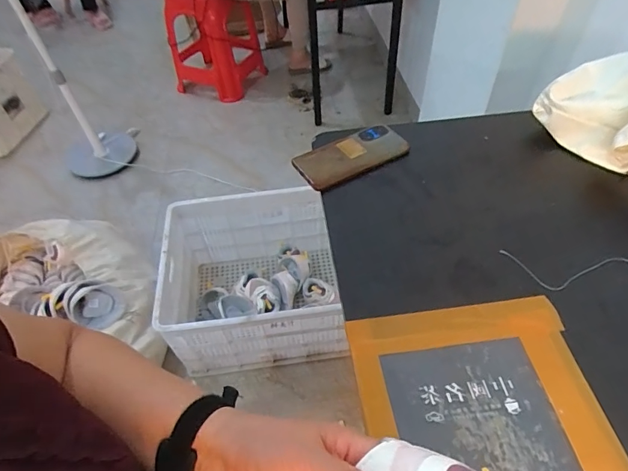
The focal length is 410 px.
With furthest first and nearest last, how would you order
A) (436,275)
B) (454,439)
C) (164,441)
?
(436,275)
(454,439)
(164,441)

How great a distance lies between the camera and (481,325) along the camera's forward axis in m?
0.422

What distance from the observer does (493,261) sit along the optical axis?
0.471 meters

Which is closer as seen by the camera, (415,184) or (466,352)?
(466,352)

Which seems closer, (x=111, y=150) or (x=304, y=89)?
(x=111, y=150)

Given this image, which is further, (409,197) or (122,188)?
(122,188)

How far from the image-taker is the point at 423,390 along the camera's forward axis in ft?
1.242

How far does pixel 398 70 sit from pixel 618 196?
5.251 feet

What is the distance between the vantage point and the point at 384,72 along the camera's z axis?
1984 mm

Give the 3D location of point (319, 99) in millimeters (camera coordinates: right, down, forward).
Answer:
(26, -651, 1948)

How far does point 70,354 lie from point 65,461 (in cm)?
14.0

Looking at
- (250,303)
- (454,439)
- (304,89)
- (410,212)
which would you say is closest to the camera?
(454,439)

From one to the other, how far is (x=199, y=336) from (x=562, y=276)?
2.611 feet

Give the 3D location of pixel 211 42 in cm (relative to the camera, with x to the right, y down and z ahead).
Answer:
(-50.1, -93.9, 198.7)

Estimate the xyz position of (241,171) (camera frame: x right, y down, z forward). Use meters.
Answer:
(-0.312, -0.277, 1.763)

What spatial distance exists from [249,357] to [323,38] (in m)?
1.880

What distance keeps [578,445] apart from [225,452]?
0.292 m

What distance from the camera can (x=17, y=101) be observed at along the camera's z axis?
1.833m

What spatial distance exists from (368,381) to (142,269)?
978 mm

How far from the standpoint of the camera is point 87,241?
3.798ft

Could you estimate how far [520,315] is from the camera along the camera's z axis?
427 mm

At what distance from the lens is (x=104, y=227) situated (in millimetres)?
1243

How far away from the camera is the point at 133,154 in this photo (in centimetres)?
178.9
